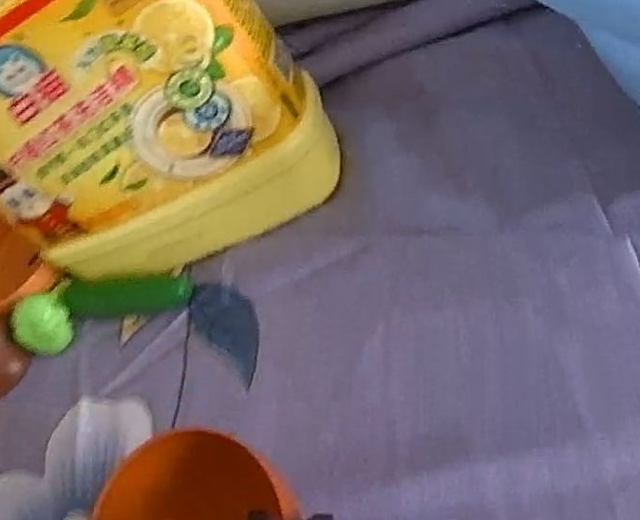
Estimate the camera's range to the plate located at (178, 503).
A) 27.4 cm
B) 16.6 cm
B
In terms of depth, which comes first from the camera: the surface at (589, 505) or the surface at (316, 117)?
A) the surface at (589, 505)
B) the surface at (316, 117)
A
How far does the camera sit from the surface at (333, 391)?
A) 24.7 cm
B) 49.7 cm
A
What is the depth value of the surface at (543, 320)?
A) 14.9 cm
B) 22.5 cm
B
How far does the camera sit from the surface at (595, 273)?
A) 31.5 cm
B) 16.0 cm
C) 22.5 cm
C
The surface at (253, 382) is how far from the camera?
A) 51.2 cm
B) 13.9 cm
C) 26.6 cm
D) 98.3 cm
C
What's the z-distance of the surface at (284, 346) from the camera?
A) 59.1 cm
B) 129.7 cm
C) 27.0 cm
C
